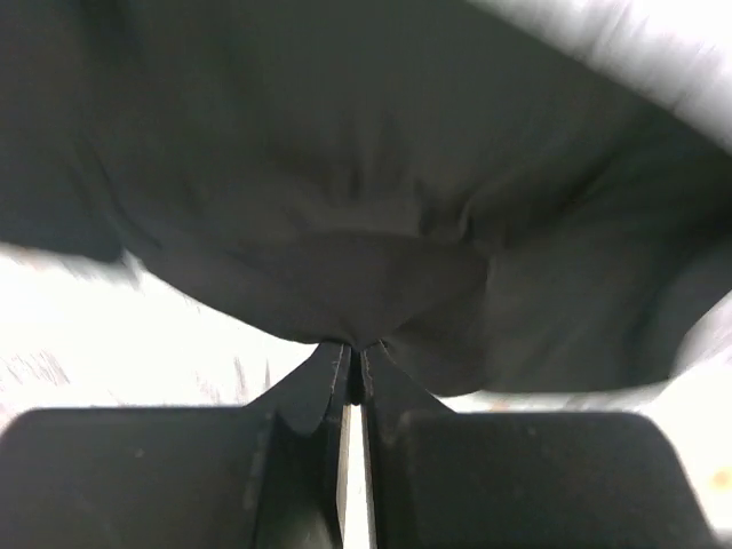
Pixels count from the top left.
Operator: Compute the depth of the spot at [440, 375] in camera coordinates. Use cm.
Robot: 33.1
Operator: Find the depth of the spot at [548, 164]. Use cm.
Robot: 29.5
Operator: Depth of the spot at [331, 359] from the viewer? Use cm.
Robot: 11.0
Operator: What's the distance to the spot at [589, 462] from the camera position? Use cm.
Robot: 3.1
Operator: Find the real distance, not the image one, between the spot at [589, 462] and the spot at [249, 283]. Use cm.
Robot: 27.8
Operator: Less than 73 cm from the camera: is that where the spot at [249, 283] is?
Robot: yes
